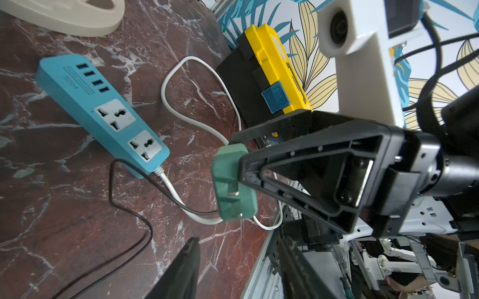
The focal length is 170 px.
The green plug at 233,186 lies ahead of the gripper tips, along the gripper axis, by 2.2 centimeters.
